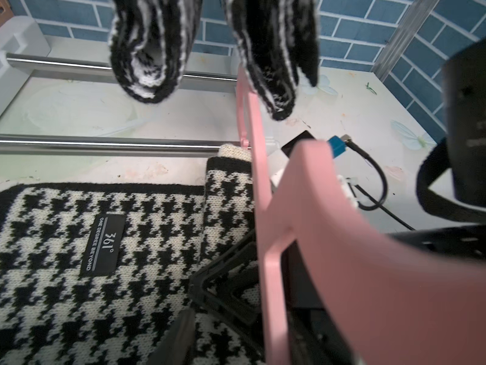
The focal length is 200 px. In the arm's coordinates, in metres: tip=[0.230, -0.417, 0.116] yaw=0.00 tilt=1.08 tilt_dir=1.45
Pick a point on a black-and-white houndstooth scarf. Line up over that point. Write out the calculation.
Black-and-white houndstooth scarf: pixel (31, 313)
Where the gripper would land: (214, 321)
Gap right in the picture ≈ -0.146 m
Gap up in the picture ≈ 0.004 m
Picture right, in the arm's axes = (cos(yaw), sin(yaw)) = (cos(0.00), sin(0.00)) = (1.000, 0.000)
Picture up, in the arm's axes = (-sin(yaw), cos(yaw)) = (0.000, 1.000)
Move = gap right * picture right + gap up * picture up = -0.146 * (1.000, 0.000) + 0.004 * (0.000, 1.000) = (-0.146, 0.004) m
New position = tip + move = (0.230, -0.417) + (-0.146, 0.004) = (0.084, -0.413) m
Length of the move = sqrt((-0.146)^2 + 0.004^2) = 0.146 m
Lined up before moving (within 0.02 m)? 0.146 >= 0.02, so no
